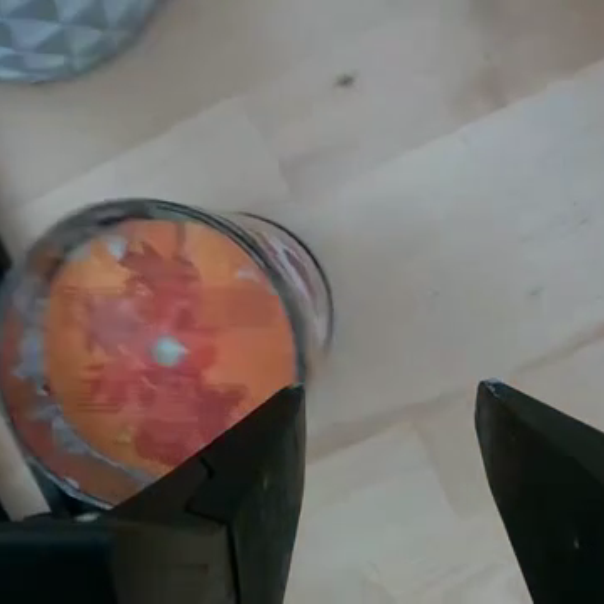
1. If something struck the mottled grey jar seen at (20, 41) on its right as seen in the photo, would the mottled grey jar seen at (20, 41) move toward the edge or the middle of the frame?
a: the edge
b: the middle
a
2. Is the mottled grey jar seen at (20, 41) lost if only the right half of the frame is kept?
a: yes
b: no
a
3. If you stood behind the camera looking the way it points, which hand would be on the side of the orange candle jar seen at (161, 321): right or left?
a: right
b: left
b
4. Which way should the camera turn, left or right, for the orange candle jar seen at (161, 321) to still be visible after whatever is at the centre of the current view has left the frame?
a: left
b: right
a
5. Suppose the image is rotated 180 degrees. Which of the orange candle jar seen at (161, 321) or the mottled grey jar seen at (20, 41) would end up nearer the bottom edge?
a: the mottled grey jar
b: the orange candle jar
a
